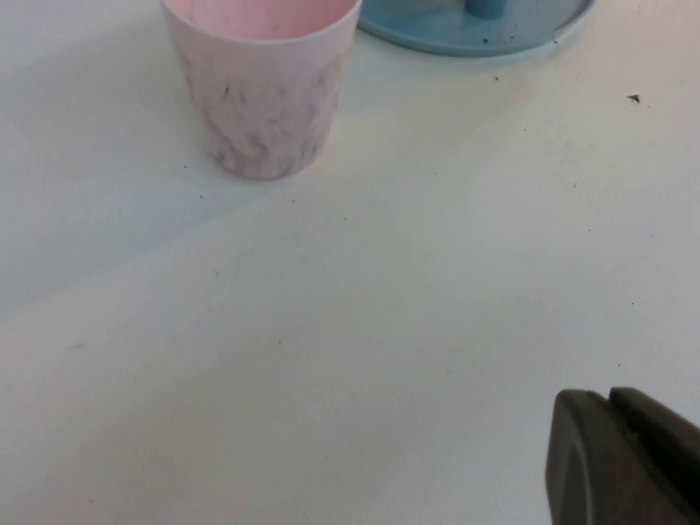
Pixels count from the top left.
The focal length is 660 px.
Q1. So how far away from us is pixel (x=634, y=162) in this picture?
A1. Approx. 330 mm.

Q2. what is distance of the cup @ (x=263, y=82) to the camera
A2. Approx. 239 mm.

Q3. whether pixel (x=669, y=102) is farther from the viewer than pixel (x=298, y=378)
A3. Yes.

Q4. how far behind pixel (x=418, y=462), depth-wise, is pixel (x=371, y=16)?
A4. Approx. 131 mm.

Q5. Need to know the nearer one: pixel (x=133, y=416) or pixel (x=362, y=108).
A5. Pixel (x=133, y=416).

